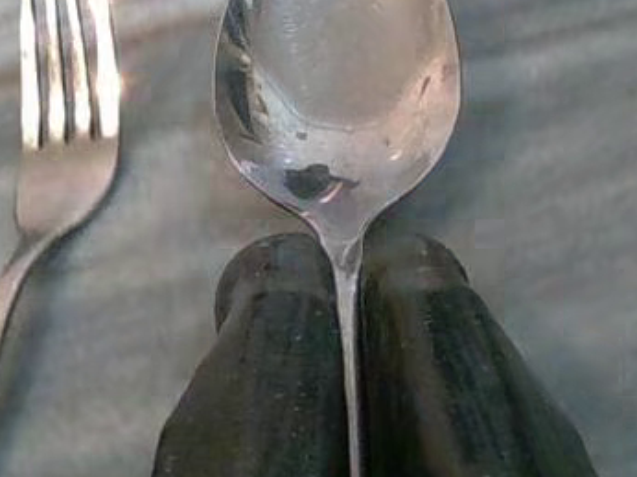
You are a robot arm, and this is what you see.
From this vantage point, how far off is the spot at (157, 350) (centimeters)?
11.4 cm.
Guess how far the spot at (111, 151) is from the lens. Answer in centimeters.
14.6 cm.
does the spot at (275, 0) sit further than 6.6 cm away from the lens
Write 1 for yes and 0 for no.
1
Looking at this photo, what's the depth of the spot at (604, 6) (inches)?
5.6 in.
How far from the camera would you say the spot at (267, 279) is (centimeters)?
8.9 cm.
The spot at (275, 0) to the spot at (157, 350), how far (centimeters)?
6.2 cm.
